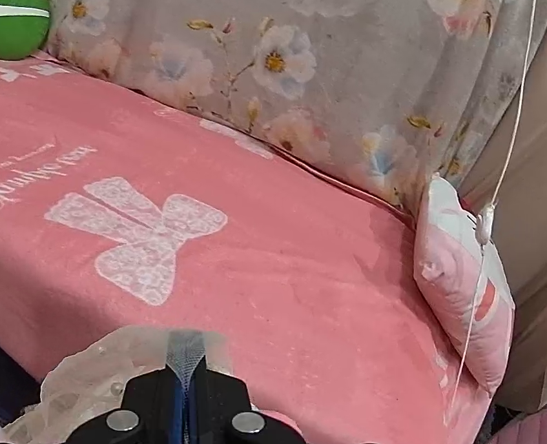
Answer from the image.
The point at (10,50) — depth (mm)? About 890mm.
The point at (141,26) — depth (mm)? About 923mm.
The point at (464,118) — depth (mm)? About 860mm.
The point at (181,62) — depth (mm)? About 961mm.
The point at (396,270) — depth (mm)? About 801mm.
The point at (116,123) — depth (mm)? About 810mm.
